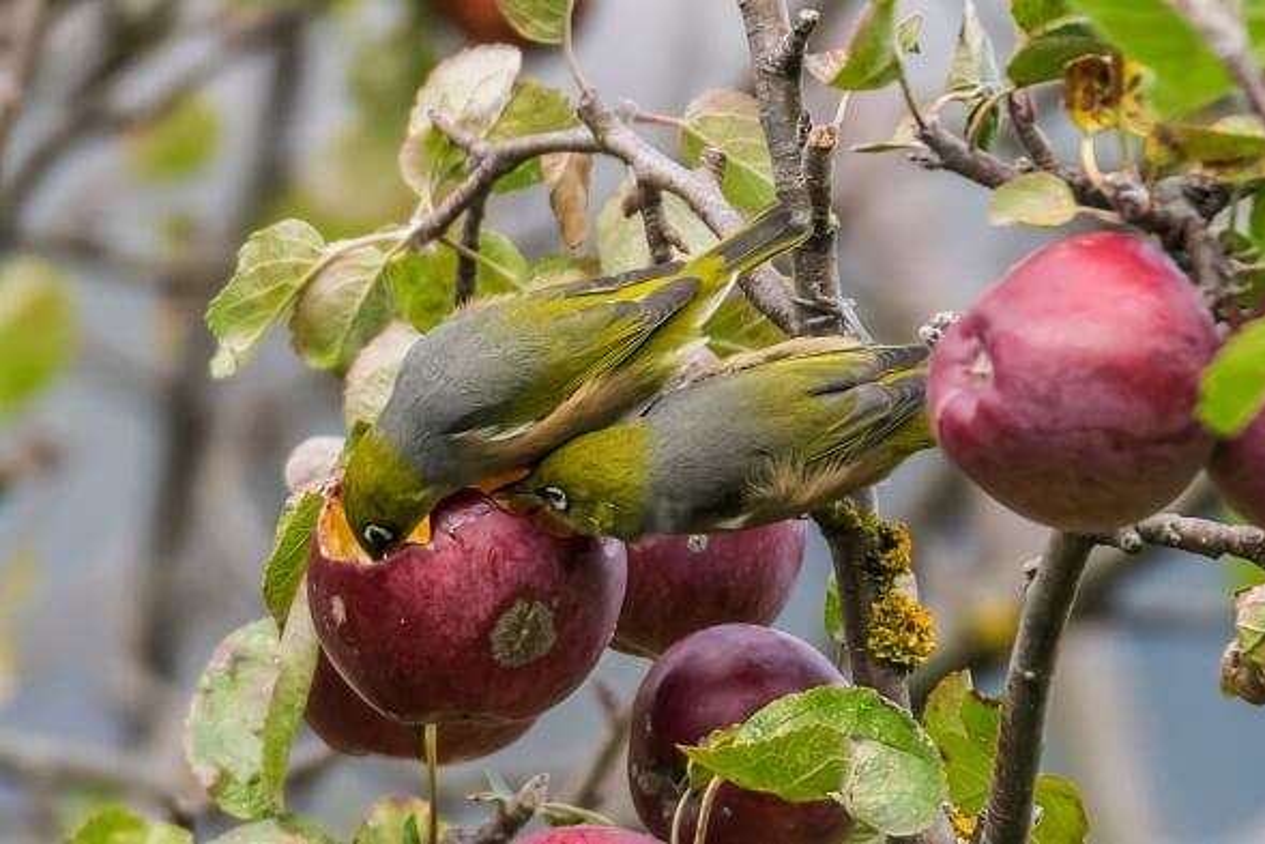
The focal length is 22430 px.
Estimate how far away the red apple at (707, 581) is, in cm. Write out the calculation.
Edges: (612, 647), (804, 523)
Real size ≈ 4.3 cm
Size in pixels = √((804 − 612)² + (647 − 523)²) = 229 px
Distance = focal length × real size / size in pixels = 22430 × 4.3 / 229 = 421.2 cm
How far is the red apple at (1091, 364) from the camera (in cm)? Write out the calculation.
Edges: (1076, 235), (1076, 534)
Real size ≈ 5.3 cm
Size in pixels = 534 − 235 = 299 px
Distance = focal length × real size / size in pixels = 22430 × 5.3 / 299 = 397.6 cm
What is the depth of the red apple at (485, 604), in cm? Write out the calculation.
Edges: (306, 596), (624, 596)
Real size ≈ 5.9 cm
Size in pixels = 624 − 306 = 318 px
Distance = focal length × real size / size in pixels = 22430 × 5.9 / 318 = 416.2 cm
